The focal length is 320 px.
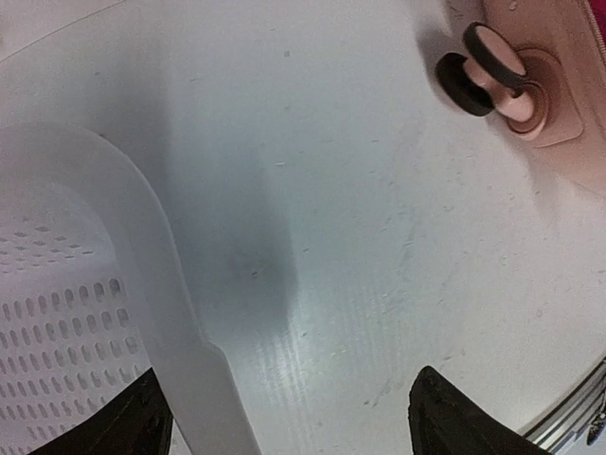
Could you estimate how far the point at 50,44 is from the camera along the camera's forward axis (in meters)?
0.144

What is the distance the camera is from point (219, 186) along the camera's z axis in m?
0.170

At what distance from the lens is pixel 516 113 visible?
0.179 meters

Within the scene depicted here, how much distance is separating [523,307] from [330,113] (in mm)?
229

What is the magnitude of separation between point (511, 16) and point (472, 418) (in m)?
0.301

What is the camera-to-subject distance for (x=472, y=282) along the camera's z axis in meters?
0.211

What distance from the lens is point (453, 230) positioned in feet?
0.679

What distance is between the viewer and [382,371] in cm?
19.0

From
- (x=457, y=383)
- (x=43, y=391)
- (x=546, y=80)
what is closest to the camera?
(x=43, y=391)

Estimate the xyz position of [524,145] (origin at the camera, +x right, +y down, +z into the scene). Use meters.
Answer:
(0.204, -0.069, 0.233)

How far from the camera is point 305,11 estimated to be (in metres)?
0.187

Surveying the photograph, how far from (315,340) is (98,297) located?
124 millimetres

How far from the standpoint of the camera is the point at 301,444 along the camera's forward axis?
176 millimetres

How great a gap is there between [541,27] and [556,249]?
0.203 meters

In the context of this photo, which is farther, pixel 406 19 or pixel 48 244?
pixel 406 19

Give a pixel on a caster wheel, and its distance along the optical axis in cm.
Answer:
(483, 57), 16.1 cm

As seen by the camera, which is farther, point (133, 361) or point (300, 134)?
point (300, 134)

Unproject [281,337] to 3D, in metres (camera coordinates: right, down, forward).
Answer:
(-0.008, 0.065, 0.175)
